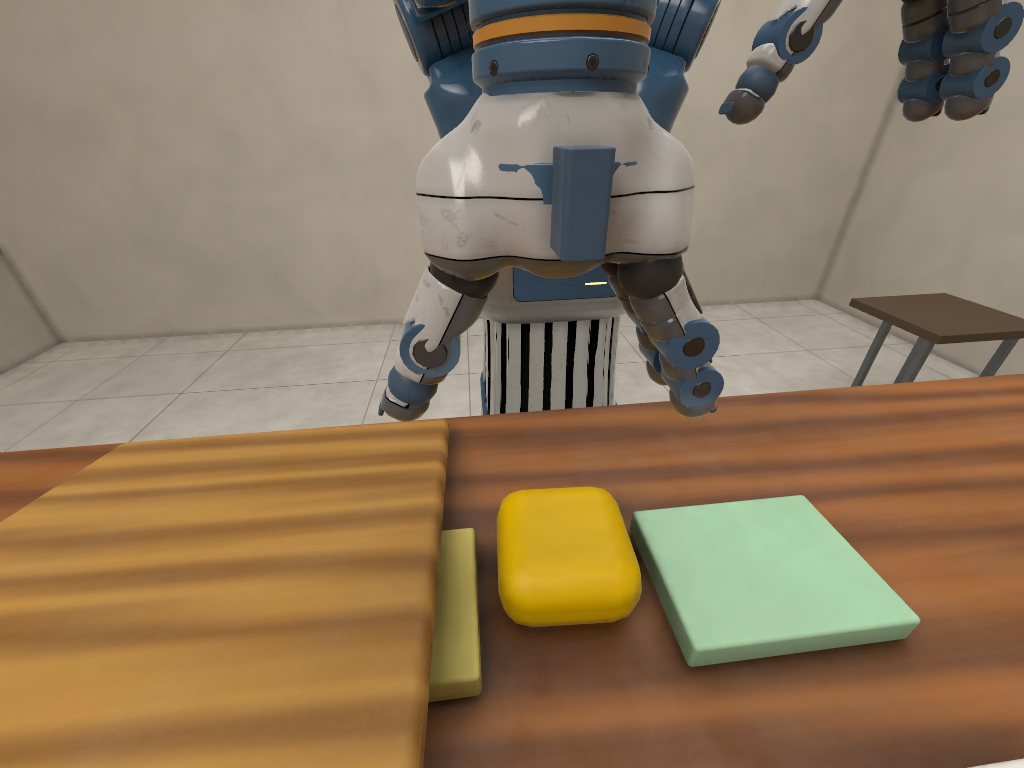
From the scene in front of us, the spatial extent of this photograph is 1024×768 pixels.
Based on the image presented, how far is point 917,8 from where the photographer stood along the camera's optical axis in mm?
257

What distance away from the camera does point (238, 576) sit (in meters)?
0.239

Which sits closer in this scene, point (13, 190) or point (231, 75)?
point (231, 75)

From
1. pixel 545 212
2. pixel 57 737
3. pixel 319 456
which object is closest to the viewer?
pixel 545 212

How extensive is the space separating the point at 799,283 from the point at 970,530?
300.3 cm

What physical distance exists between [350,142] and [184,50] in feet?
2.421

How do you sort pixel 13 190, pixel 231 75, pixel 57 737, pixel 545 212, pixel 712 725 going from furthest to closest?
pixel 13 190
pixel 231 75
pixel 712 725
pixel 57 737
pixel 545 212

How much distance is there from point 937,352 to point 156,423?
372.0cm

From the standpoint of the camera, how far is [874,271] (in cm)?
240.4

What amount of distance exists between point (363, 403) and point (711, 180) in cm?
226.1

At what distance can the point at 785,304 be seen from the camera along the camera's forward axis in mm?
2757

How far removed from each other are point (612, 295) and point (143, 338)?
9.766 feet

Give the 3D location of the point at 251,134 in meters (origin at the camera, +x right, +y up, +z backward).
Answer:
(-1.278, 1.224, -2.008)

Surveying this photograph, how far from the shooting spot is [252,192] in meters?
2.136

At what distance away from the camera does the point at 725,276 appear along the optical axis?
2.666m

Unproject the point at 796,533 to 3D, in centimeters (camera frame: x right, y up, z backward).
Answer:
(20.3, -10.7, -29.2)

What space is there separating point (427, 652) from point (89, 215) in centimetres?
303.9

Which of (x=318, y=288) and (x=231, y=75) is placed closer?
(x=231, y=75)

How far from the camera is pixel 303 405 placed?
1822 millimetres

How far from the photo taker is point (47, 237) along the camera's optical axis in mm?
2142

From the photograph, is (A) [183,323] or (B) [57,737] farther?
(A) [183,323]

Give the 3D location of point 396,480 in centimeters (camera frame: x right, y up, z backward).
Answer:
(-9.1, -7.6, -32.3)

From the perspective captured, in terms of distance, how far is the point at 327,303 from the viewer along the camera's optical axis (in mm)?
2479
